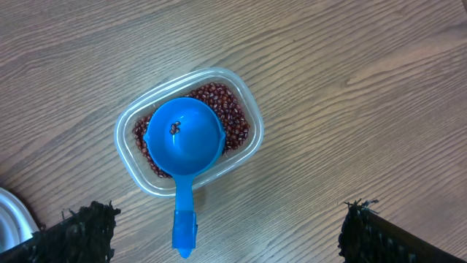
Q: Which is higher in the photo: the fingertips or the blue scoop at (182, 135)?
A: The blue scoop at (182, 135) is higher in the photo.
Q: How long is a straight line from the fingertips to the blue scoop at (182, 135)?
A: 20.2 cm in a straight line.
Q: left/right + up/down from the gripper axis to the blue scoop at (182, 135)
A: Move the gripper 6.0 cm left and 5.4 cm down.
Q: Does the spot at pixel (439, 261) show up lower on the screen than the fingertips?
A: Yes.
